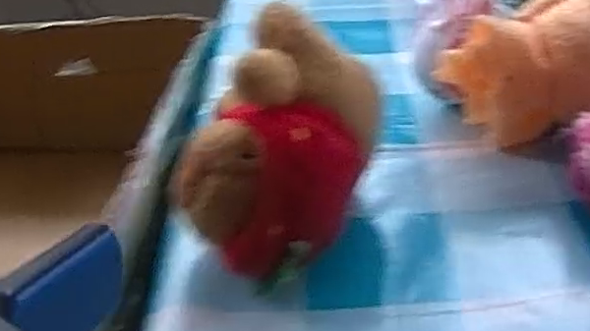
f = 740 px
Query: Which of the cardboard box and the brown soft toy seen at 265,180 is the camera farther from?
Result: The cardboard box.
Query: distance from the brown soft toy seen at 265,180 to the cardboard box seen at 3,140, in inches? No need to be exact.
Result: 14 inches.
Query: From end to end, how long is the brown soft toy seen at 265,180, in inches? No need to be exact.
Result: 4 inches.
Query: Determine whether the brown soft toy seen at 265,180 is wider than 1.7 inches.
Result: Yes.
